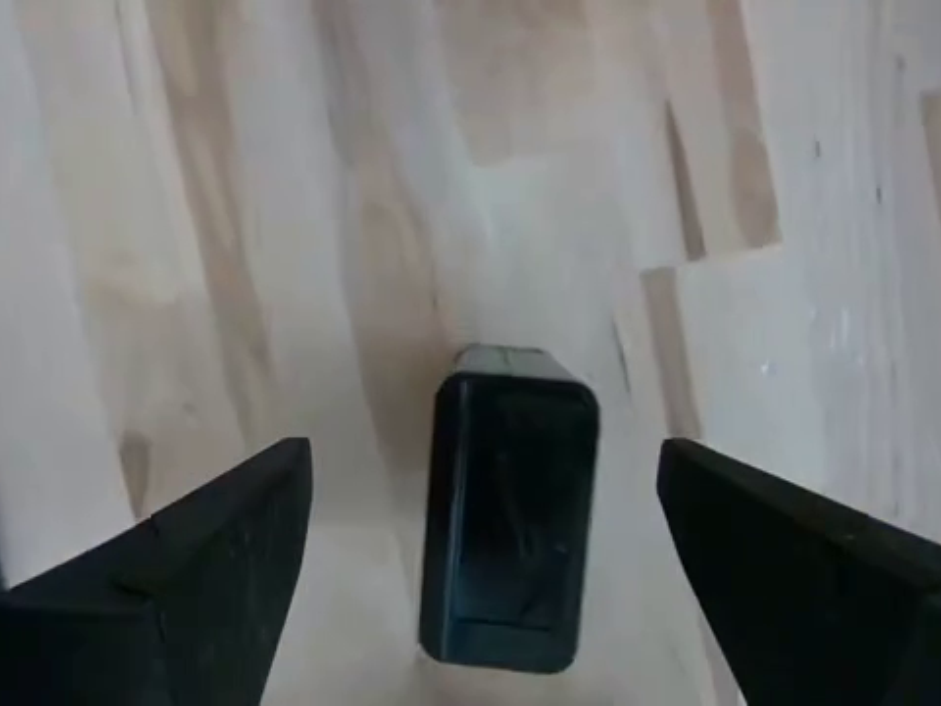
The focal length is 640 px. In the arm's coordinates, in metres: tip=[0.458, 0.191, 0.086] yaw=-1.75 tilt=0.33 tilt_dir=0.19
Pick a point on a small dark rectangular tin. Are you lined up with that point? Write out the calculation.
Small dark rectangular tin: pixel (510, 504)
Where the gripper would land: (493, 454)
Offset right in the image ~ 0.004 m
Offset up in the image ~ -0.009 m
Image right, in the arm's axes = (cos(yaw), sin(yaw)) = (cos(-1.75), sin(-1.75)) = (-0.178, -0.984)
Image up, in the arm's axes = (-sin(yaw), cos(yaw)) = (0.984, -0.178)
Move = offset right * image right + offset up * image up = 0.004 * (-0.178, -0.984) + (-0.009) * (0.984, -0.178) = (-0.010, -0.002) m
New position = tip + move = (0.458, 0.191) + (-0.010, -0.002) = (0.448, 0.189) m
Length of the move = sqrt((-0.010)**2 + (-0.002)**2) = 0.010 m
Lined up (within 0.02 m)? 0.010 < 0.02, so yes
